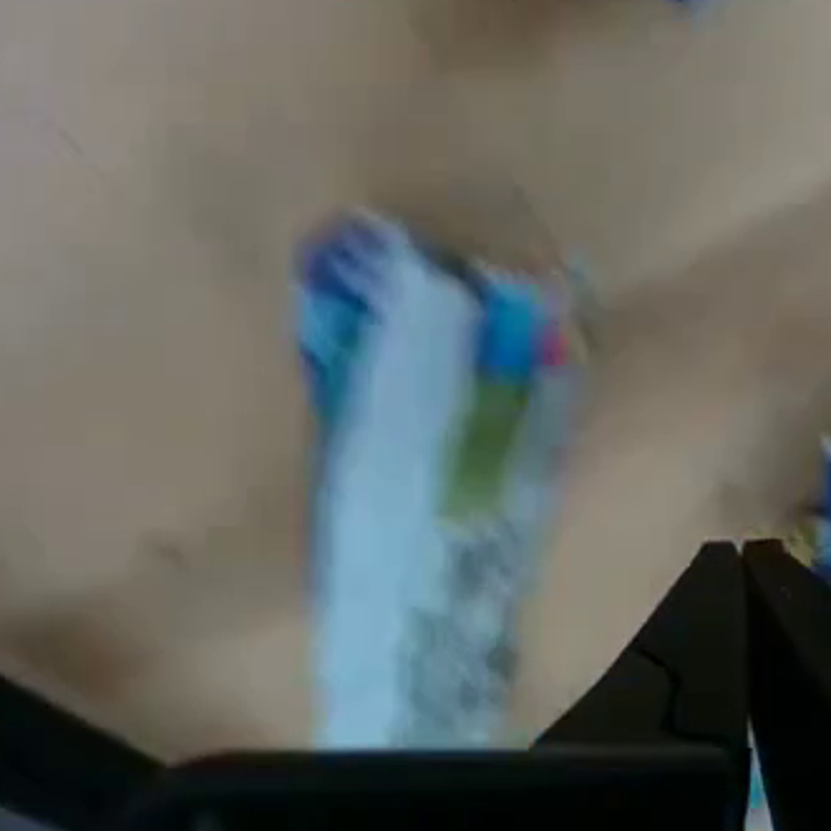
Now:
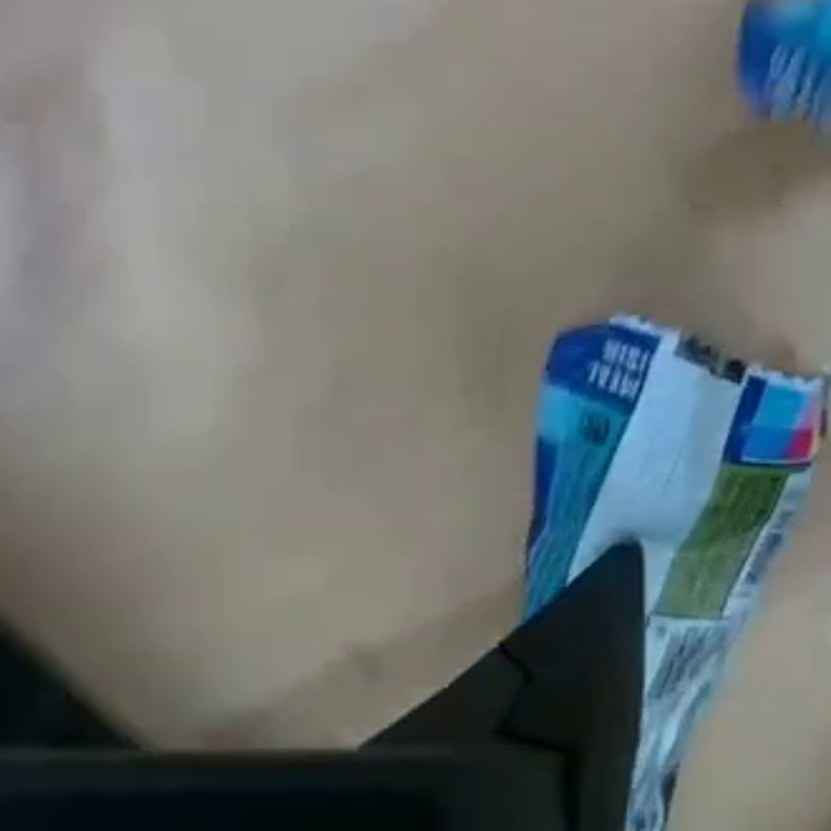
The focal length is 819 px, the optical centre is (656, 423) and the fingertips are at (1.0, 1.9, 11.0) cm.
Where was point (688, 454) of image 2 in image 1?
[442, 373]
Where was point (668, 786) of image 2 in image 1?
[501, 665]
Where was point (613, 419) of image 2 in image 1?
[367, 330]
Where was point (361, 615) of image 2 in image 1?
[153, 509]
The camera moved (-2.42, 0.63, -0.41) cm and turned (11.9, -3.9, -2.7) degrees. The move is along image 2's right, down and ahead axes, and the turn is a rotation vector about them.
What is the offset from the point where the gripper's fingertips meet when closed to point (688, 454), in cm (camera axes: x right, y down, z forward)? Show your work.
Same point in image 1: (442, 373)
Lens distortion: small
With the camera's turn undone = (442, 373) rotated by (-11.9, 3.9, 2.7) degrees = (498, 535)
Disparity in x = 498 - 688 = -190 px
Pixels from centre = 498 - 656 = -158 px
Depth = (focal length * move right - pixels from centre * move ahead) / disparity = (819 * (-2.42) - (-158) * (-0.41)) / (-190) = (-1981.98 - 64.78) / (-190) = -2046.76 / (-190) = 10.8 cm
Right of the camera = (x - centre x) * depth / focal length = (688 - 656) * 10.8 / 819 = 0.4 cm
Down from the camera = (y - centre y) * depth / focal length = (454 - 423) * 10.8 / 819 = 0.4 cm
From the fingertips = (right, down, depth) - fingertips = (0.4, 0.4, 10.8) - (1.0, 1.9, 11.0) = (-0.6, -1.5, -0.2) cm
Between the fingers? maybe
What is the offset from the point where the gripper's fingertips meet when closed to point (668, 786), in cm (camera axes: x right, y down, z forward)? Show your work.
Same point in image 1: (501, 665)
Lens distortion: small
With the camera's turn undone = (501, 665) rotated by (-11.9, 3.9, 2.7) degrees = (531, 854)
Disparity in x = 531 - 668 = -137 px
Pixels from centre = 531 - 656 = -125 px
Depth = (focal length * move right - pixels from centre * move ahead) / disparity = (819 * (-2.42) - (-125) * (-0.41)) / (-137) = (-1981.98 - 51.25) / (-137) = -2033.23 / (-137) = 14.8 cm
Right of the camera = (x - centre x) * depth / focal length = (668 - 656) * 14.8 / 819 = 0.2 cm
Down from the camera = (y - centre y) * depth / focal length = (786 - 423) * 14.8 / 819 = 6.6 cm
From the fingertips = (right, down, depth) - fingertips = (0.2, 6.6, 14.8) - (1.0, 1.9, 11.0) = (-0.8, 4.7, 3.8) cm
Between the fingers? no
